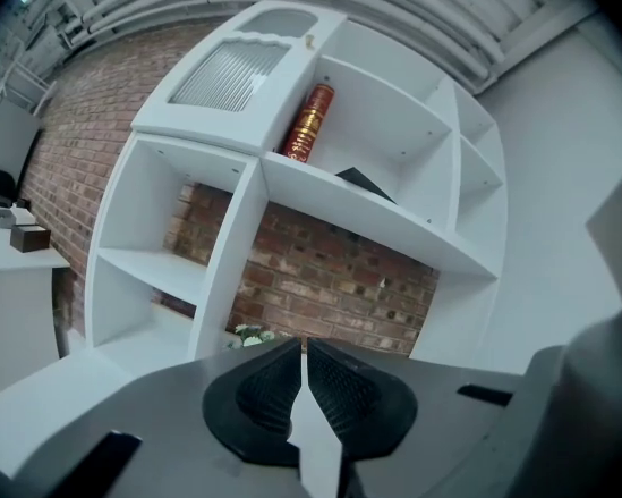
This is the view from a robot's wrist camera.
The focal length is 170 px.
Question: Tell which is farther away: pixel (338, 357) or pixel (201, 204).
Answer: Pixel (201, 204).

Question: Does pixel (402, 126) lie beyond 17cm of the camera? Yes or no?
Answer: Yes.

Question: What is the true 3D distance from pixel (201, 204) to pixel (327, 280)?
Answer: 50.7cm.

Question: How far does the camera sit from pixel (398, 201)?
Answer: 53.1cm.

